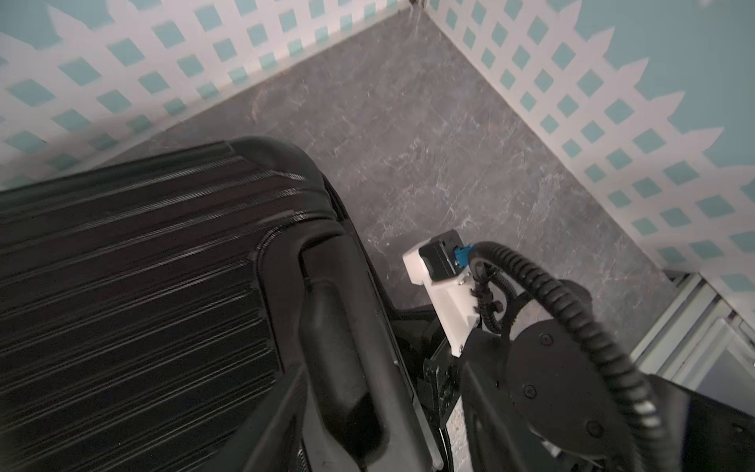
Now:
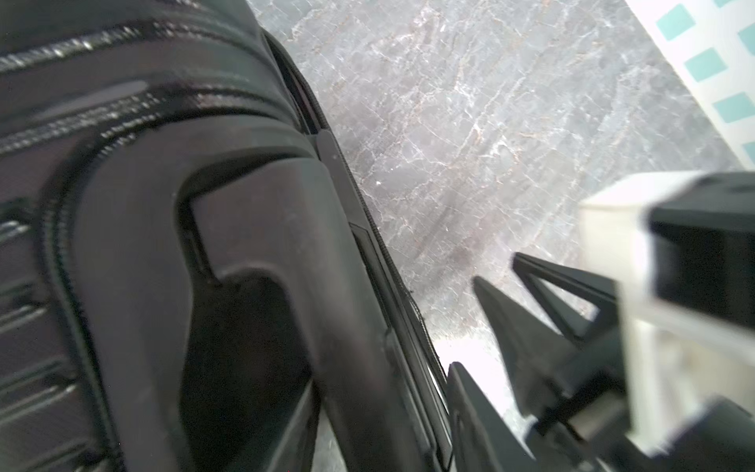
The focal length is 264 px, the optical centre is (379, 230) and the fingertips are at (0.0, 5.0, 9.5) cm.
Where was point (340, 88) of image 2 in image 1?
[363, 184]
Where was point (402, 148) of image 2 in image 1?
[403, 222]
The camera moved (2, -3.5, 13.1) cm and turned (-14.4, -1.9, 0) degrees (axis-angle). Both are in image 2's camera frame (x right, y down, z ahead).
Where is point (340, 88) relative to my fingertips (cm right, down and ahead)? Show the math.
In image 1: (363, 184)
Lens distortion: small, but non-square pixels can throw off triangulation
Depth by eye ≈ 27.8 cm
Right of the camera ≈ -4.1 cm
Down from the camera ≈ -14.0 cm
From the fingertips = (right, down, depth) - fingertips = (-4.1, -14.0, 27.8) - (0.0, 5.0, 9.5) = (-4.1, -19.0, 18.3) cm
Between the fingers? no
